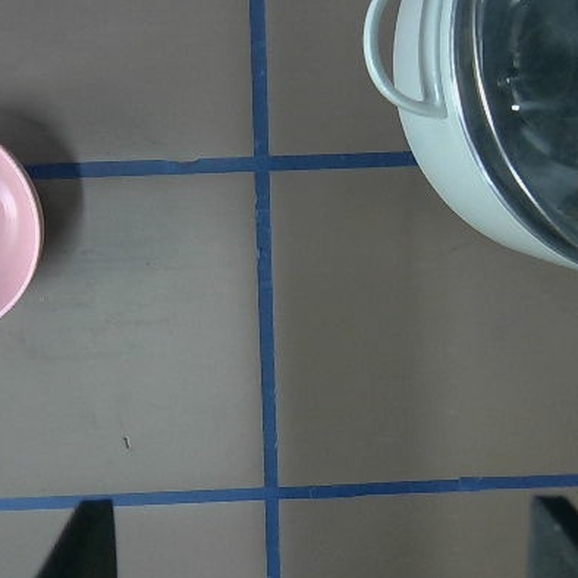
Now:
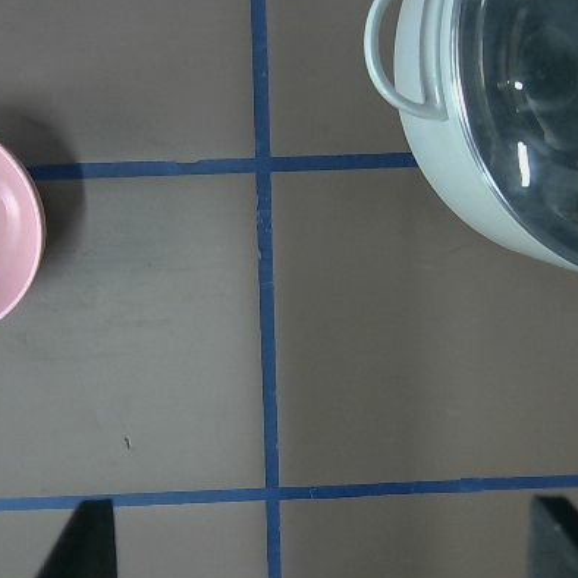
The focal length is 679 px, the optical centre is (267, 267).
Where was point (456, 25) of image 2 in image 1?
[456, 22]
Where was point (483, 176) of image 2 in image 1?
[483, 174]
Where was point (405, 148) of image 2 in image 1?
[404, 147]
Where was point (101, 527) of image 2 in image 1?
on the gripper
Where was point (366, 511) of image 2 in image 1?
[365, 510]
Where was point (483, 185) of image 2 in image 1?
[483, 183]
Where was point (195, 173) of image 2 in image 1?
[194, 172]
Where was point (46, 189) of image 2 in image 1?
[44, 189]
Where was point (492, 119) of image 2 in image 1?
[492, 117]
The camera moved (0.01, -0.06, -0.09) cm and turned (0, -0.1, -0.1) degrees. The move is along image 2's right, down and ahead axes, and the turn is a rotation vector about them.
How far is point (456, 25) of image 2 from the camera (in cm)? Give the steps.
Same point in image 1: (456, 22)
Lens distortion: small
Corrected for the turn = (456, 22) rotated by (0, 0.1, 0.1) degrees = (458, 22)
Parallax in y = 22 − 25 = -3 px, too small to triangulate
Estimated depth ≈ 30.7 cm
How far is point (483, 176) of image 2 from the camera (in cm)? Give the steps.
Same point in image 1: (483, 174)
Lens distortion: small
Corrected for the turn = (483, 174) rotated by (0, 0.1, 0.1) degrees = (484, 174)
Parallax in y = 174 − 176 = -2 px, too small to triangulate
Estimated depth ≈ 31.6 cm
